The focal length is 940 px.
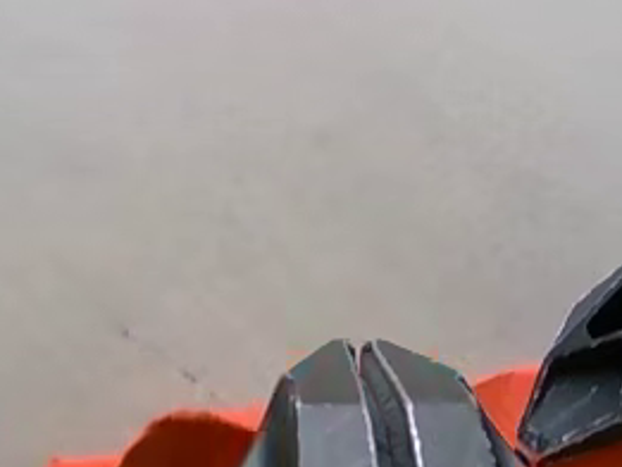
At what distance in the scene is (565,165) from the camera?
243mm

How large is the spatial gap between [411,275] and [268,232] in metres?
0.03

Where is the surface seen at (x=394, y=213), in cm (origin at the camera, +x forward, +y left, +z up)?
(19.8, -1.7, 0.4)

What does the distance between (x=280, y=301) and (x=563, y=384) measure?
51 mm

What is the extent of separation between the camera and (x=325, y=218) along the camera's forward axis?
7.36 inches

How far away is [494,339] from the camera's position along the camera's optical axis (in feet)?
0.60

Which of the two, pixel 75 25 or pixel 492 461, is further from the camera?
pixel 75 25

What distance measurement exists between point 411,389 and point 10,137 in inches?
4.26

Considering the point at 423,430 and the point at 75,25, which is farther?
the point at 75,25

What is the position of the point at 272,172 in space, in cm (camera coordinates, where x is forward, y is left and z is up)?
(18.8, 0.8, 1.2)

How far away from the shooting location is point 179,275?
0.525 feet

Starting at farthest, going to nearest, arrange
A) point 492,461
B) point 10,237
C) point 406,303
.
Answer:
1. point 406,303
2. point 10,237
3. point 492,461

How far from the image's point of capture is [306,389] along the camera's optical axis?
0.255 ft

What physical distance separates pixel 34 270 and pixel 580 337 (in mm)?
90

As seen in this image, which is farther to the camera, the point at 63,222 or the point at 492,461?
the point at 63,222

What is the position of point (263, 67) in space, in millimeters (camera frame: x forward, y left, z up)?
(209, 11, 36)

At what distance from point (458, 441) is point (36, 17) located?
0.476 ft

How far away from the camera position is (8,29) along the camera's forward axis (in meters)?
0.18

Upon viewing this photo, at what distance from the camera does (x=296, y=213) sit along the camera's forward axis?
18.3cm

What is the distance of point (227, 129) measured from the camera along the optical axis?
190 mm

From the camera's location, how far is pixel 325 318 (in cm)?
16.8

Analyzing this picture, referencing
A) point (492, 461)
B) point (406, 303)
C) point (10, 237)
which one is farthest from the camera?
point (406, 303)

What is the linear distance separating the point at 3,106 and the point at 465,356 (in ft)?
0.31
